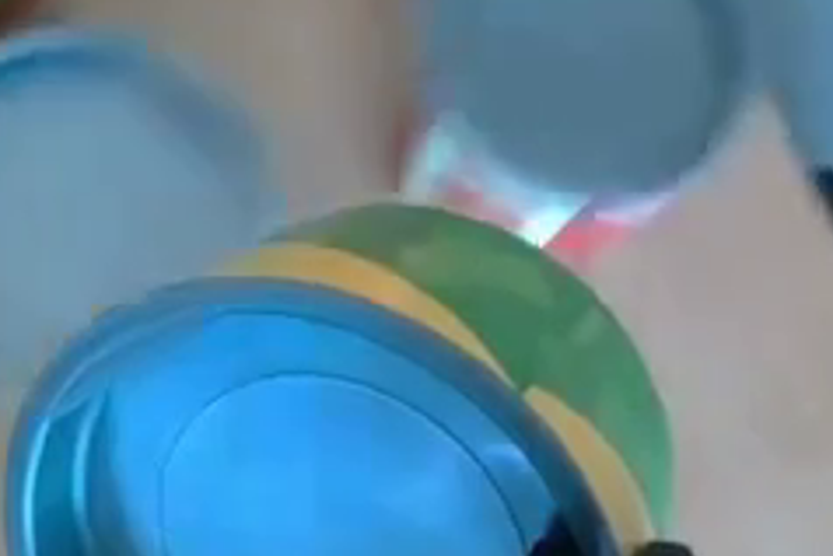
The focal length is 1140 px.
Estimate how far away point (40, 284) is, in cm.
18.6
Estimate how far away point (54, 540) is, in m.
0.121
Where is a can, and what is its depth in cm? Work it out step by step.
Location: (589, 82)
Edge pixels: (420, 2), (733, 125)
Apparent size = √((733 - 420)² + (125 - 2)²) = 336 px
Physical size ≈ 6.2 cm
Distance from the camera = focal length × physical size / apparent size = 1140 × 6.2 / 336 = 21.0 cm
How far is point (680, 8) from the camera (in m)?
0.215
